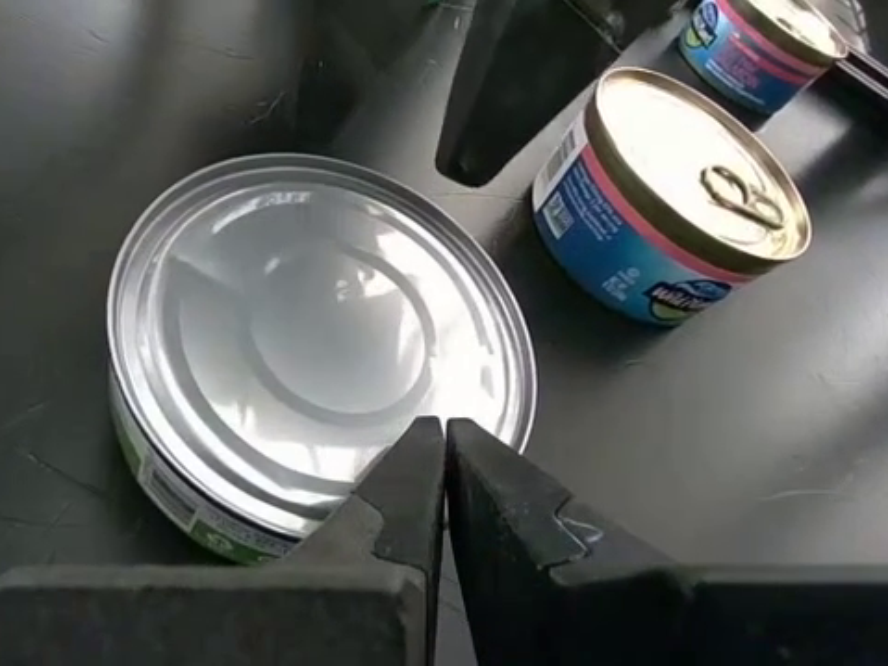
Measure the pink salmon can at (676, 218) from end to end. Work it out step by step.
Real size ≈ 7.2 cm
Edges: (570, 130), (749, 279)
Apparent size = √((749 − 570)² + (279 − 130)²) = 233 px
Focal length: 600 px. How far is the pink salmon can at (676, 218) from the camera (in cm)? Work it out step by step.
Depth = focal length × real size / apparent size = 600 × 7.2 / 233 = 18.5 cm
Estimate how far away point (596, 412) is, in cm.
17.3
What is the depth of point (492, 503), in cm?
7.3
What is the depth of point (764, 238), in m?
0.19
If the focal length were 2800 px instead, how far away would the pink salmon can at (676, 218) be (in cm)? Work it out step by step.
Depth = focal length × real size / apparent size = 2800 × 7.2 / 233 = 86.5 cm
